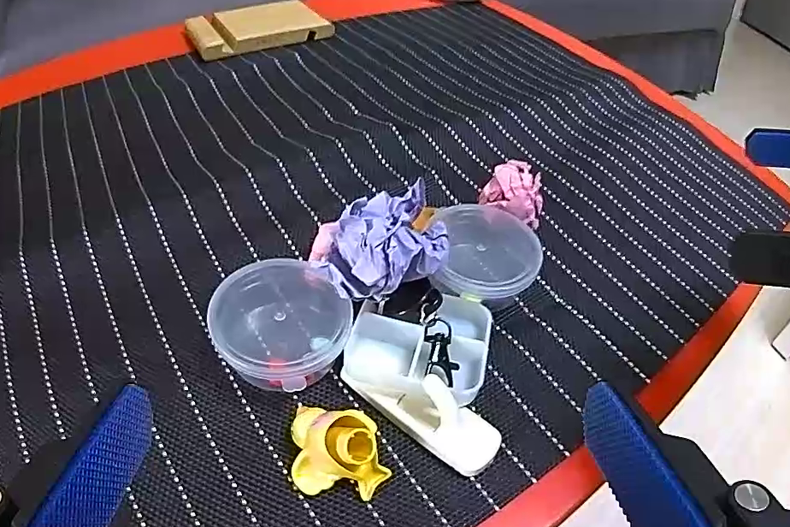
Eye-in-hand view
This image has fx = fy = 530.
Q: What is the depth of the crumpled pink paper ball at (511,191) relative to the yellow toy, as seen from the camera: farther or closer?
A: Farther.
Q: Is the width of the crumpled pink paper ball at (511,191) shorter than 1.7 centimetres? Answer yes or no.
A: No.
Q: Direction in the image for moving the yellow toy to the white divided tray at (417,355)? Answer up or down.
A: Up.
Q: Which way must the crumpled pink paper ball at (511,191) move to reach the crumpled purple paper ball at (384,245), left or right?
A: Left.
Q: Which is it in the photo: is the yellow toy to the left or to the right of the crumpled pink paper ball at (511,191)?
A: Left.
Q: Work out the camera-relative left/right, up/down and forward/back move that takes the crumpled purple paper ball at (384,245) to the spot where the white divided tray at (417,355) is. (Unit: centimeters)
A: Right 1.4 centimetres; down 4.5 centimetres; forward 0.8 centimetres.
